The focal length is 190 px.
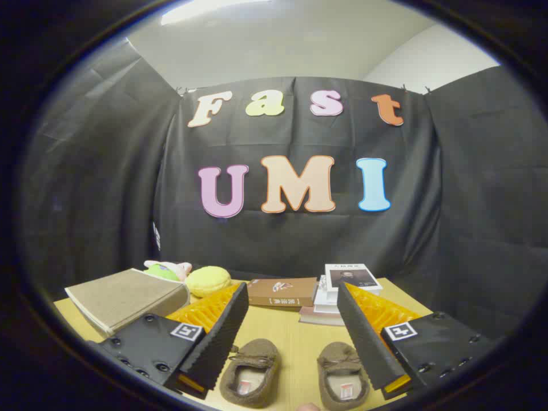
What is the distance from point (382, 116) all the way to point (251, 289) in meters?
1.180

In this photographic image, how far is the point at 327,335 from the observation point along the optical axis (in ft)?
1.139

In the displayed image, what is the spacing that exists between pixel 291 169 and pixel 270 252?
485mm

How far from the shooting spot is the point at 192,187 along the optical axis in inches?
40.09

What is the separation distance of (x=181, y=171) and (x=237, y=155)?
0.378 meters

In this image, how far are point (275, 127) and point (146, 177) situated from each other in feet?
2.660

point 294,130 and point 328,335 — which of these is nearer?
point 328,335

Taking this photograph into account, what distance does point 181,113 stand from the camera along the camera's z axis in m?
1.084

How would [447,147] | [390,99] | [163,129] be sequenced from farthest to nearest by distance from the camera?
[163,129]
[390,99]
[447,147]

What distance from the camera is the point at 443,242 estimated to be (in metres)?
0.667

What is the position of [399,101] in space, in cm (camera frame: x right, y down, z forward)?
(75.1, -77.6, 80.6)

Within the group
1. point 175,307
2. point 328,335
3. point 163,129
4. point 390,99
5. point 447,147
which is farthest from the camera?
point 163,129

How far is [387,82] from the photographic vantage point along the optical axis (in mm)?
985

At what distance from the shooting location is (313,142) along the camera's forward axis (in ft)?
2.973

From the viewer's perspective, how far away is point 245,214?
3.109ft

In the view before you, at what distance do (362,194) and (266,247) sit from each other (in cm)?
56.4

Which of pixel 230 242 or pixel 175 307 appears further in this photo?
pixel 230 242

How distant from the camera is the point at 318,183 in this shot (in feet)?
2.907

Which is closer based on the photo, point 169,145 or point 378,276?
point 378,276

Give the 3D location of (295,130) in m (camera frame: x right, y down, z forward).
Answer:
(0.106, -0.465, 0.930)

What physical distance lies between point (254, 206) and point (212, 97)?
96.3cm

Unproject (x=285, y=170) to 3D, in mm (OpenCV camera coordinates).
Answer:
(55, -198, 920)

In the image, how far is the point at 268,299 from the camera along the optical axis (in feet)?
1.662
